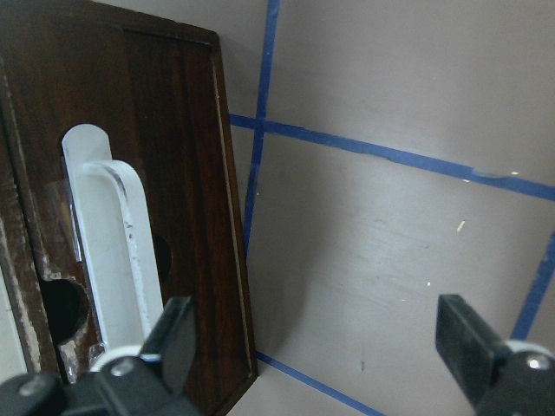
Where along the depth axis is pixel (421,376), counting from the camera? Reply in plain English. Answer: Looks like 0.343 m.
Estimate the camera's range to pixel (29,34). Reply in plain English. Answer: 0.204 m from the camera.
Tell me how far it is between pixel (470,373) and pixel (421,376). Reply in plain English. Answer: ~0.251 m
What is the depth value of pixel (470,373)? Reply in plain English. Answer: It's roughly 0.118 m from the lens.
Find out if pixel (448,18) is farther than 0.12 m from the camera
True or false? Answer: True
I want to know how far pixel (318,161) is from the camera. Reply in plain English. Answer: Close to 0.339 m.
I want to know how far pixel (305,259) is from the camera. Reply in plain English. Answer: It's about 0.367 m away.
